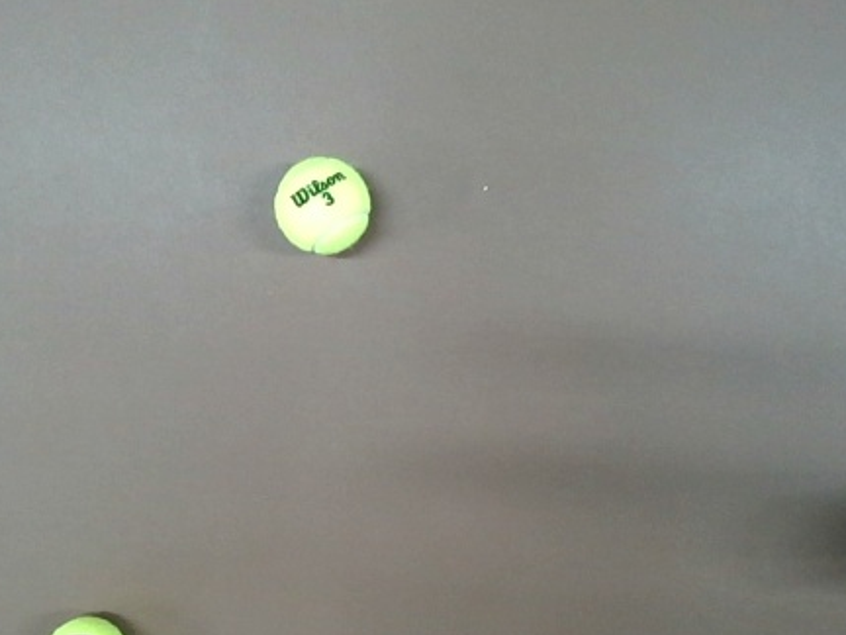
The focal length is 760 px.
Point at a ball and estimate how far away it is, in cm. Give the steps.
Pixel: (320, 196)
Endpoints: (275, 205), (371, 205)
Size in the image = 371 - 275 = 96 px
True size ≈ 6.8 cm
Depth = focal length × true size / size in the image = 760 × 6.8 / 96 = 53.8 cm
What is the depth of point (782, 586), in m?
0.636
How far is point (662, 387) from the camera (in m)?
0.605
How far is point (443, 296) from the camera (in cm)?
59.5
